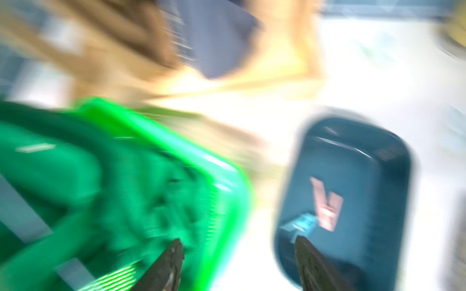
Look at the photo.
Question: From the fingertips, how far forward (along the gripper axis) is the pink clothespin at pixel (328, 204)? Tell me briefly.
Answer: 15.8 cm or so.

Question: In the direction the gripper is pointing, how far off is the teal clothespin at pixel (301, 223)? Tell me briefly.
Answer: Close to 14.1 cm.

Question: Tell me whether the pink clothespin at pixel (328, 204) is left or right of the end effector. Tell me briefly.
Answer: Right for the pink clothespin at pixel (328, 204).

Question: Based on this wrist cam shot, is the teal clothespin at pixel (301, 223) left of where the TCP is now?
Answer: No.

